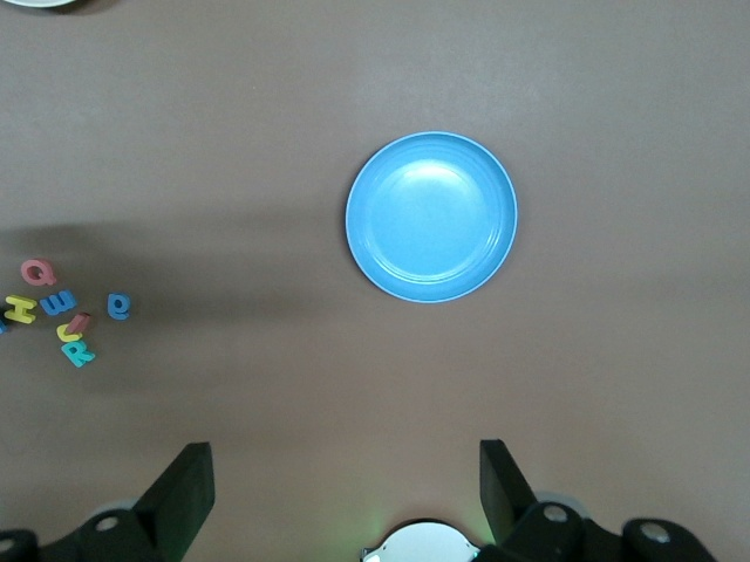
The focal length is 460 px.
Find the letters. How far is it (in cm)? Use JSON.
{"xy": [59, 307], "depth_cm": 55.4}
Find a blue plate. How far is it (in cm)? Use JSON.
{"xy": [433, 217], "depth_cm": 53.9}
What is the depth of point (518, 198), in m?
0.538
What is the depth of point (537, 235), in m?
0.552
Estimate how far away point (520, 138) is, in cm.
51.9
